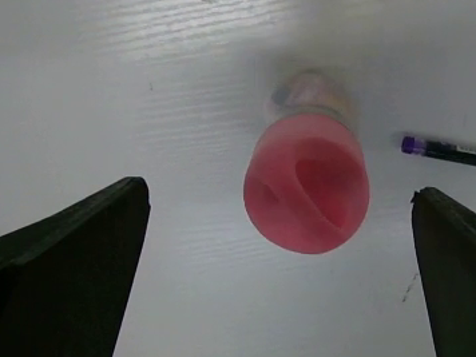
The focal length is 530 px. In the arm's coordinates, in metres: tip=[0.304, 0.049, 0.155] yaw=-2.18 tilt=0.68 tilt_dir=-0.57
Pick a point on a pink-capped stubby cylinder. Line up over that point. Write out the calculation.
Pink-capped stubby cylinder: pixel (305, 178)
Going straight down, the gripper lands at: (281, 176)
Gap right in the picture ≈ 0.008 m
Gap up in the picture ≈ -0.001 m
Picture right, in the arm's axes = (cos(yaw), sin(yaw)) = (cos(-2.18), sin(-2.18)) = (-0.572, -0.820)
Picture up, in the arm's axes = (-sin(yaw), cos(yaw)) = (0.820, -0.572)
Move = gap right × picture right + gap up × picture up = 0.008 × (-0.572, -0.820) + (-0.001) × (0.820, -0.572) = (-0.005, -0.006) m
Target = tip + move = (0.304, 0.049) + (-0.005, -0.006) = (0.299, 0.043) m
Distance to move = √((-0.005)² + (-0.006)²) = 0.008 m
Lined up already (within 0.02 m)? 0.008 < 0.02, so yes
